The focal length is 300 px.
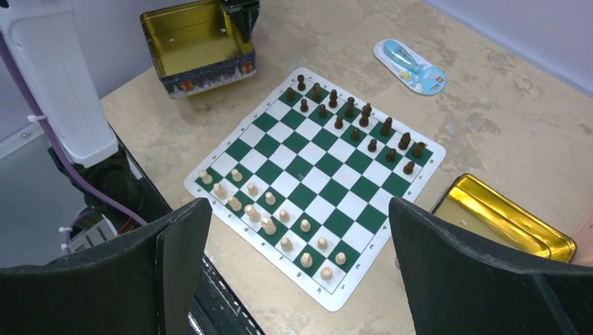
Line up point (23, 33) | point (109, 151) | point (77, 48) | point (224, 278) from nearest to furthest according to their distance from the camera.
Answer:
point (23, 33) < point (77, 48) < point (109, 151) < point (224, 278)

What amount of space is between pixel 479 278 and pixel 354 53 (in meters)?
0.633

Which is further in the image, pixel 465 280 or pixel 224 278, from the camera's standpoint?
pixel 224 278

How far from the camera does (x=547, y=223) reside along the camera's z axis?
467 mm

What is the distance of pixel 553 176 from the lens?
0.498 meters

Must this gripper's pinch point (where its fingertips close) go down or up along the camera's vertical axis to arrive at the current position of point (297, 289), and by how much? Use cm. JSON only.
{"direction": "down", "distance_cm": 15.7}

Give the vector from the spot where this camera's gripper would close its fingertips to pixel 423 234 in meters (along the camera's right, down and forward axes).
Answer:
(0.044, 0.007, -0.043)

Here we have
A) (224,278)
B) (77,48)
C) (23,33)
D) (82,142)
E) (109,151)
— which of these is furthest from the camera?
(224,278)

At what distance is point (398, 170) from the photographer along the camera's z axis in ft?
1.696

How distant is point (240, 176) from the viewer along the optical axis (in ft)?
1.713

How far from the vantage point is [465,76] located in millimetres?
598

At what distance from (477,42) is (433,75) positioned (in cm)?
14.2

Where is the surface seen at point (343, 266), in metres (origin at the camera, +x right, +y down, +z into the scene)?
(0.061, 0.142, 0.456)

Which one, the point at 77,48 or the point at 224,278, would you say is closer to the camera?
the point at 77,48

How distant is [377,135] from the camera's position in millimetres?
548

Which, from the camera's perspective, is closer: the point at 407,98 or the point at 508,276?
the point at 508,276

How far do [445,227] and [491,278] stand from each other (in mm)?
34

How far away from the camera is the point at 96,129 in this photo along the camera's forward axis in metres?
0.367

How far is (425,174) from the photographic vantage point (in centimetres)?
51.2

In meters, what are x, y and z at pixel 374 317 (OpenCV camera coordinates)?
(0.102, 0.205, 0.425)

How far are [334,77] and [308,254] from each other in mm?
362

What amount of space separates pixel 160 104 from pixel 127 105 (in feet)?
0.231

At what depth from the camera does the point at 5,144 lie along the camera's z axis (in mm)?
581

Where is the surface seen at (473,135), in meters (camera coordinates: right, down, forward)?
(0.307, -0.066, 0.540)

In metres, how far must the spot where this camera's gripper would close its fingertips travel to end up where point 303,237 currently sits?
0.340

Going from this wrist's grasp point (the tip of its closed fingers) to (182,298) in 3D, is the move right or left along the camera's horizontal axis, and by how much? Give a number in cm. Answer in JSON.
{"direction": "left", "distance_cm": 4.4}

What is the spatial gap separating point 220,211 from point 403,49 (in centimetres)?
47.4
